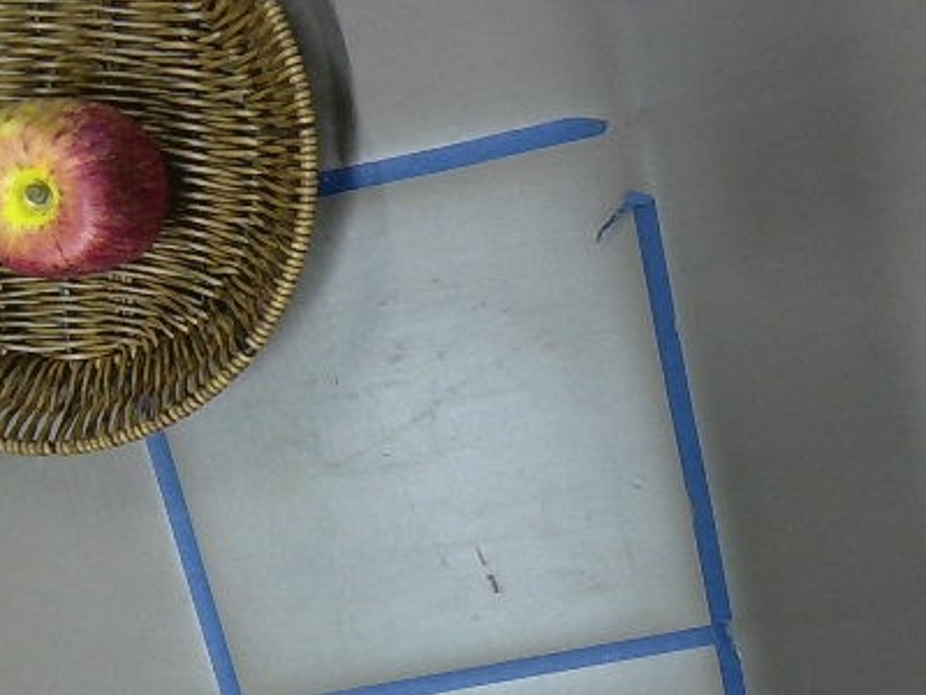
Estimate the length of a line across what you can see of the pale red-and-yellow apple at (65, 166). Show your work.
Actual span ≈ 6.5 cm
Edges: (65, 103), (65, 279)
Span in pixels = 279 - 103 = 176 px
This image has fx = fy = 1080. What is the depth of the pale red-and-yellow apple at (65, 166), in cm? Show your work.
Depth = focal length * actual span / span in pixels = 1080 * 6.5 / 176 = 39.9 cm
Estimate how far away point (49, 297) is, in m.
0.465
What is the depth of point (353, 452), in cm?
48.5
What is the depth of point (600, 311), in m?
0.466
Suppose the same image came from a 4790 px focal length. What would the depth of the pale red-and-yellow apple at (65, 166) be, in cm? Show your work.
Depth = focal length * actual span / span in pixels = 4790 * 6.5 / 176 = 176.9 cm
